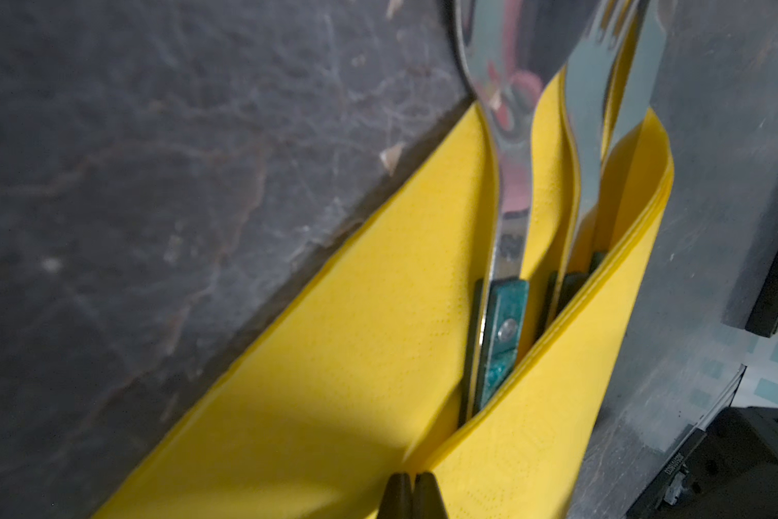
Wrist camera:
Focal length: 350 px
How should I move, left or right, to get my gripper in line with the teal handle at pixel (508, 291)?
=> Right.
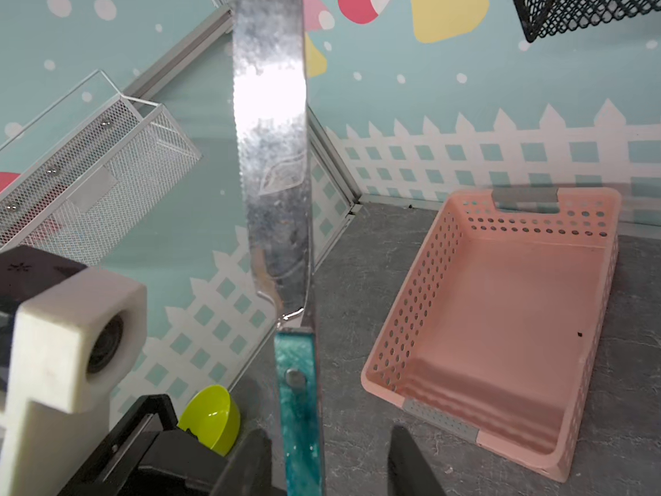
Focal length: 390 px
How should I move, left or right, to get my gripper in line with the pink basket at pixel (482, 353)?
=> Right.
